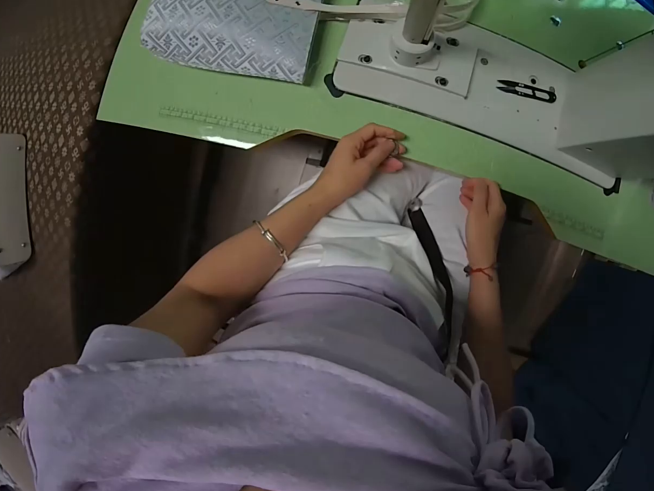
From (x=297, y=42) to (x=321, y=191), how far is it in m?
0.217

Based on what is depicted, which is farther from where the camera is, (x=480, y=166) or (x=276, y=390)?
(x=480, y=166)

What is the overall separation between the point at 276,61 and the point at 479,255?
0.387 m

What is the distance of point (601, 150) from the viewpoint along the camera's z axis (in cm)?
41.0

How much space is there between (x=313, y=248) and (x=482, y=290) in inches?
8.79

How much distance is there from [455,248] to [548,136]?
0.243m

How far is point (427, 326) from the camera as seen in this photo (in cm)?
39.0

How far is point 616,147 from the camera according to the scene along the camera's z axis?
404 mm

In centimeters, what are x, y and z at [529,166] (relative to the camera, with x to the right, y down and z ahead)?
(31.5, -12.4, 44.0)

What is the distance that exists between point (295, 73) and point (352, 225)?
23.2 centimetres

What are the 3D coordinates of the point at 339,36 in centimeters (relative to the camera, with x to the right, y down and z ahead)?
(1.0, -31.7, 43.3)

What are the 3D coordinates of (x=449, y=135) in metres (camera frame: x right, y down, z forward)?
(0.178, -0.162, 0.447)

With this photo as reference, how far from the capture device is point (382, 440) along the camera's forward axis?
0.545 ft

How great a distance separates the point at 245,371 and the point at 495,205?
0.383m

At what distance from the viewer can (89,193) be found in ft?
1.971

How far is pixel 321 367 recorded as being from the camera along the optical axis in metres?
0.192

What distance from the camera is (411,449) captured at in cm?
16.3

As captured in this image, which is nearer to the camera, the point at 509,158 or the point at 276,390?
the point at 276,390

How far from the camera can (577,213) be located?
439mm

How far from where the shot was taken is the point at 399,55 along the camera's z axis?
0.399 m
